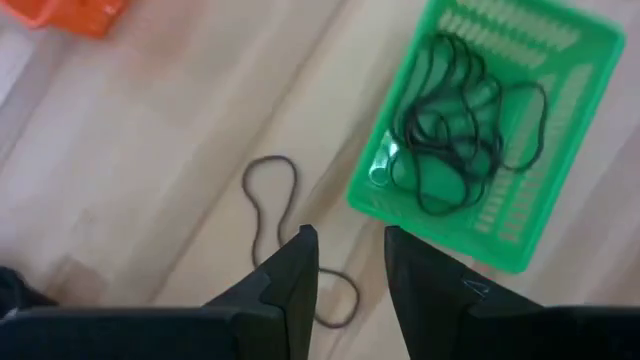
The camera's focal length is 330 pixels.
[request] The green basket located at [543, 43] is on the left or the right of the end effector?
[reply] I'm going with right.
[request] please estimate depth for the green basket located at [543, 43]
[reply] About 0.204 metres.
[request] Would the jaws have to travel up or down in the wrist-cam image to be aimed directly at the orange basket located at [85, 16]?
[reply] The answer is up.
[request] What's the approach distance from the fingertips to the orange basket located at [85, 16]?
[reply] The orange basket located at [85, 16]: 0.128 metres.
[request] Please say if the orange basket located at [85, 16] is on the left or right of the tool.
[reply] left
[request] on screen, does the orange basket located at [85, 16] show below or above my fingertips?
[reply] In the 2D image, the orange basket located at [85, 16] is above the fingertips.
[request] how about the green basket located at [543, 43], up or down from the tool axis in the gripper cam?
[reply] Up from the camera's view.
